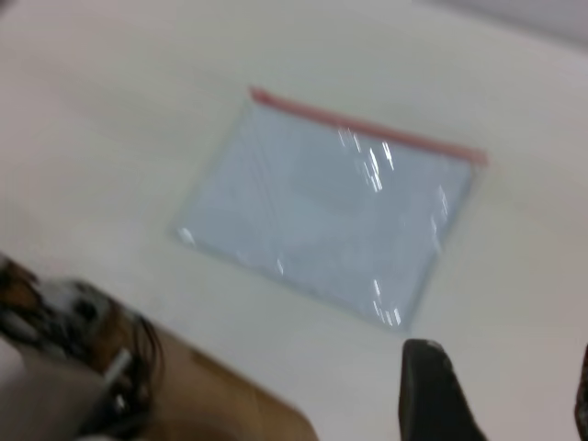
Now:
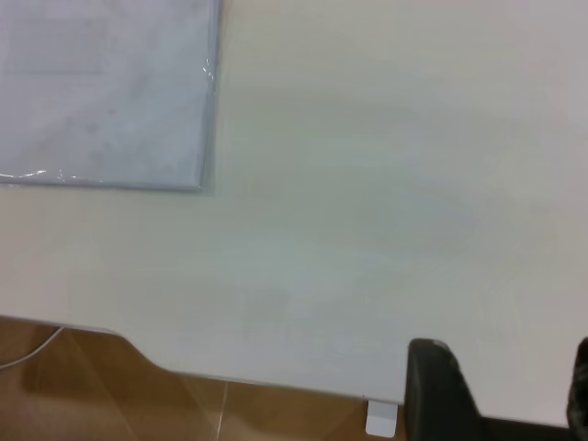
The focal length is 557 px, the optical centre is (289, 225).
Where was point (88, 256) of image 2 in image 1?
[304, 357]
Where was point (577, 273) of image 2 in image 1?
out of view
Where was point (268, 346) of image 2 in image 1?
out of view
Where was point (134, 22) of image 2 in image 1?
[391, 175]
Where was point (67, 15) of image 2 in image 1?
[342, 154]
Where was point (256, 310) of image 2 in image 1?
out of view
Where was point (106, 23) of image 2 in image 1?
[369, 169]
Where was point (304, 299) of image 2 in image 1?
out of view
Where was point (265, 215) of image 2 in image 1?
hidden
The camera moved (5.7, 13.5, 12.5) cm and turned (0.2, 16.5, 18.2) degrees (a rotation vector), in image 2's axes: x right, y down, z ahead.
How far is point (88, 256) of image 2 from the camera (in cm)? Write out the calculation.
Match in image 1: (304, 357)
Lens distortion: small
Corrected for the turn = (304, 357) rotated by (-0.2, -16.5, -18.2) degrees = (186, 376)
Shift in y = 376 - 256 = 120 px
Pixels from centre = 376 - 225 = 151 px
Depth = (focal length · move down - pixels from centre · move ahead) / shift = (557 · 13.5 - 151 · 12.5) / 120 = (7519.5 - 1887.5) / 120 = 5632 / 120 = 46.9 cm
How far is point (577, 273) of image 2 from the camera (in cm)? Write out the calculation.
Match in image 1: out of view, so can't triangulate
Depth ≈ 45.7 cm
